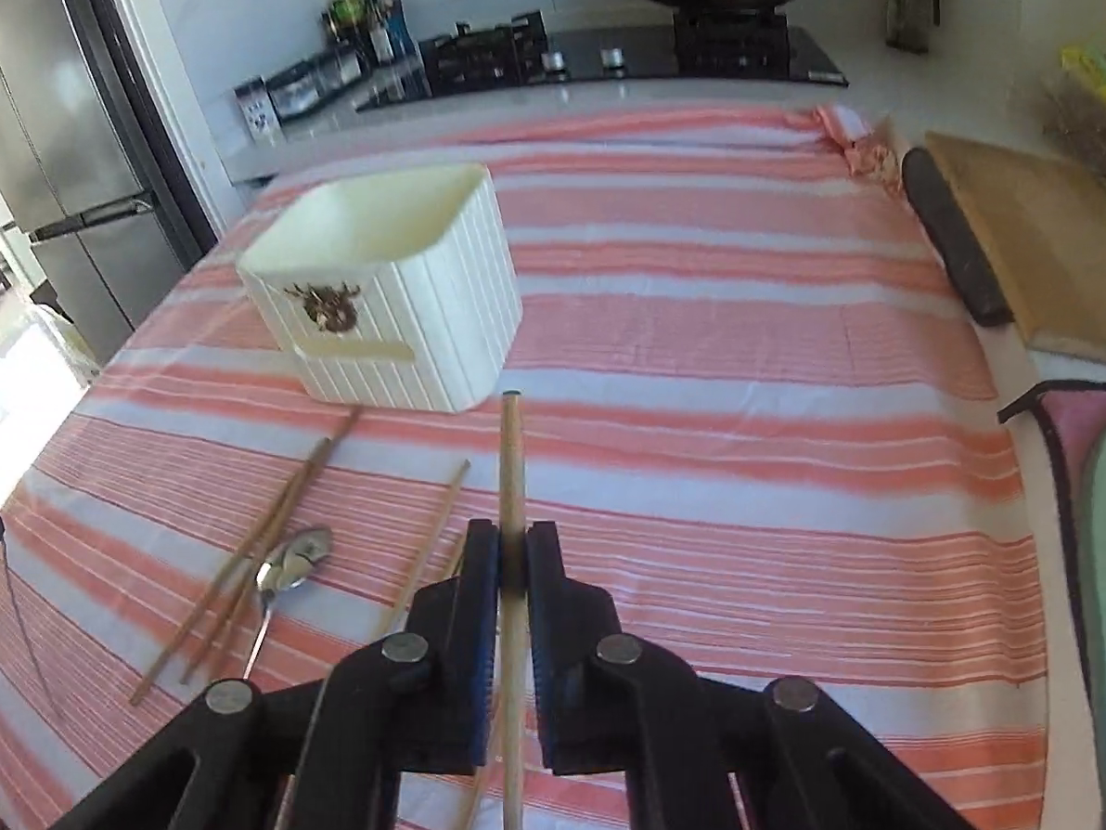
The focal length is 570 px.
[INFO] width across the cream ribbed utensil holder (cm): 17.9
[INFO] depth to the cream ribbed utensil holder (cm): 31.1
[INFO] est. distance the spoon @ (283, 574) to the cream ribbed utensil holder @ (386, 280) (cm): 18.3
